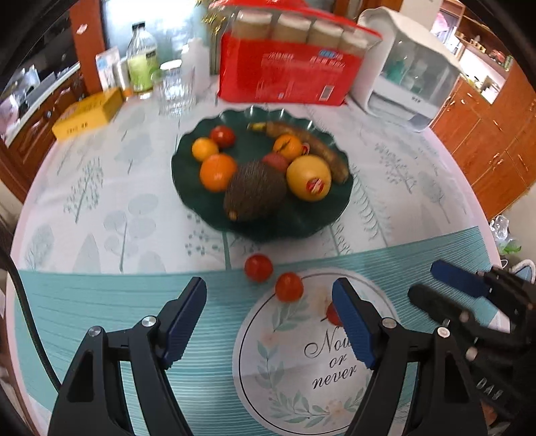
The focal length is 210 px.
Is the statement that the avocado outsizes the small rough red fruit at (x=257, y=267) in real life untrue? No.
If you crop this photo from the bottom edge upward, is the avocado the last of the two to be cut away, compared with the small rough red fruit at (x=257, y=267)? Yes.
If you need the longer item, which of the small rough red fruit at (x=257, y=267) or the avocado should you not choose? The small rough red fruit.
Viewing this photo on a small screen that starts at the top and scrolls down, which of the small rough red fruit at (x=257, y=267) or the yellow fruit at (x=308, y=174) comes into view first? The yellow fruit.
